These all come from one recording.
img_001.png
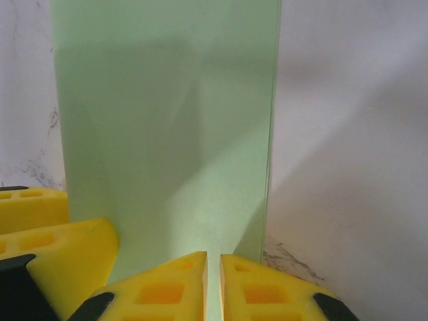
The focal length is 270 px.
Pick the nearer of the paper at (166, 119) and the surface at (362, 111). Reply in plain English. Between the surface at (362, 111) and the paper at (166, 119), the nearer to the camera turns out to be the surface at (362, 111).
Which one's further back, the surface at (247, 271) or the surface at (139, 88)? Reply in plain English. Of the surface at (247, 271) and the surface at (139, 88), the camera is farther from the surface at (139, 88).
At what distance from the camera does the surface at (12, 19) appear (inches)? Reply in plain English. In this image, the depth of the surface at (12, 19) is roughly 6.0 in.
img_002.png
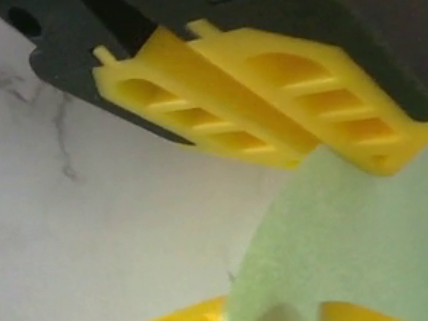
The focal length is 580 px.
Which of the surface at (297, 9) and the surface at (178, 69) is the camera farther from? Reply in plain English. Between the surface at (297, 9) and the surface at (178, 69), the greater distance from the camera belongs to the surface at (178, 69).
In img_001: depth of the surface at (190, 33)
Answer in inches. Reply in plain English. The surface at (190, 33) sits 3.3 in from the camera.
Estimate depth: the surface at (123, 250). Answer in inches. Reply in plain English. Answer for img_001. Measured from the camera, the surface at (123, 250) is 4.8 in away.
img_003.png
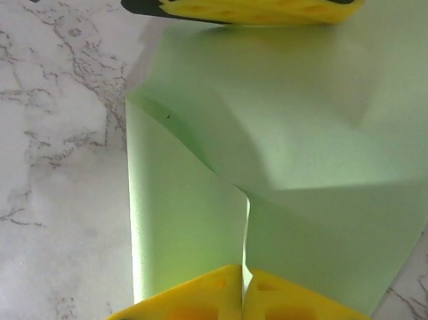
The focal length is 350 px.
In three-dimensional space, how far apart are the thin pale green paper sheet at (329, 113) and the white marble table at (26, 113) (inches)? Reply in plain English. The direct distance between the thin pale green paper sheet at (329, 113) and the white marble table at (26, 113) works out to 4.3 in.
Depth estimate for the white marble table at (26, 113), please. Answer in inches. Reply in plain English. From where the picture was taken, the white marble table at (26, 113) is about 5.3 in away.
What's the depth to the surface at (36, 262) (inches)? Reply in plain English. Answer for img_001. The surface at (36, 262) has a depth from the camera of 3.2 in.
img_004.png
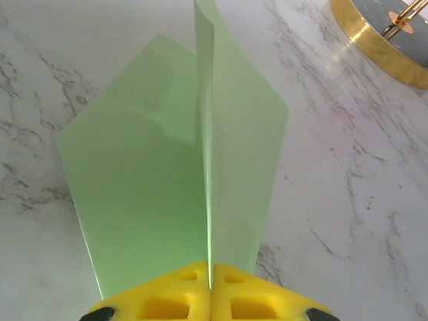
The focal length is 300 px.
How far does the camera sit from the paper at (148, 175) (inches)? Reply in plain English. The z-distance from the camera to the paper at (148, 175) is 5.3 in.
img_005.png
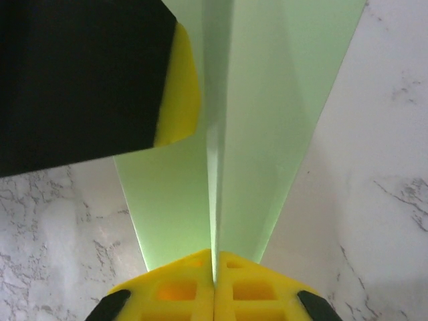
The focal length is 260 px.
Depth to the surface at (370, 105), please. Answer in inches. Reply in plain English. Judging by eye, the surface at (370, 105) is 4.2 in from the camera.
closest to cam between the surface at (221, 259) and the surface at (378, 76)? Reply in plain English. The nearer to the camera, of the surface at (221, 259) and the surface at (378, 76), is the surface at (221, 259).
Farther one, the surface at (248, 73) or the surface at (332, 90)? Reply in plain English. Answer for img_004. Checking the surface at (248, 73) against the surface at (332, 90), the farther from the camera turns out to be the surface at (332, 90).
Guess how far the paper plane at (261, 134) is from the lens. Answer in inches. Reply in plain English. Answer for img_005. The distance between the lens and the paper plane at (261, 134) is 4.4 in.
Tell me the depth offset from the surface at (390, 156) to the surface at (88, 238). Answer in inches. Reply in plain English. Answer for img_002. The range offset of the surface at (88, 238) beyond the surface at (390, 156) is 1.3 in.
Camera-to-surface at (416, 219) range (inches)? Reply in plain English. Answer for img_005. The estimated depth of the surface at (416, 219) from the camera is 3.8 in.
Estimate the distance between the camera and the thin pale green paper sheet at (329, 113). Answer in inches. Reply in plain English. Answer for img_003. The camera sees the thin pale green paper sheet at (329, 113) at a depth of 4.2 in.
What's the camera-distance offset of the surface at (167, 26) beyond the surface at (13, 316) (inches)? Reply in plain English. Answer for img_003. The distance from the camera to the surface at (167, 26) minus the distance to the surface at (13, 316) comes out to 0.9 in.
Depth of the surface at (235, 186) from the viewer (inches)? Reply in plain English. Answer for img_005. The range from the camera to the surface at (235, 186) is 4.3 in.
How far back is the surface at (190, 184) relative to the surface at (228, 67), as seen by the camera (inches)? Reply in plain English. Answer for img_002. The surface at (190, 184) is more remote from the camera than the surface at (228, 67) by 2.5 in.
